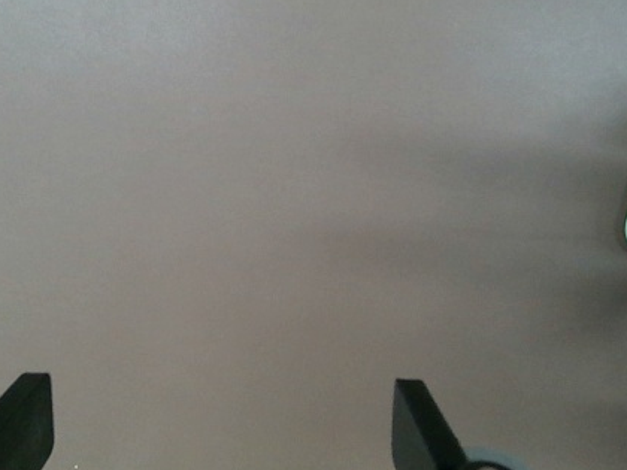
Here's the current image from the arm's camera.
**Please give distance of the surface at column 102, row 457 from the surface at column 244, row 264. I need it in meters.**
They're about 0.286 m apart.

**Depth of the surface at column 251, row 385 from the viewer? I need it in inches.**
It's 25.4 in away.

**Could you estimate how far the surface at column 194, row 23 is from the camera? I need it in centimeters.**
53.5 cm, roughly.

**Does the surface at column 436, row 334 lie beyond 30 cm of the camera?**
Yes.

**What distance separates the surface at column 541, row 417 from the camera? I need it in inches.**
Depth: 26.5 in.

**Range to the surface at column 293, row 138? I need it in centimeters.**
The depth is 57.1 cm.

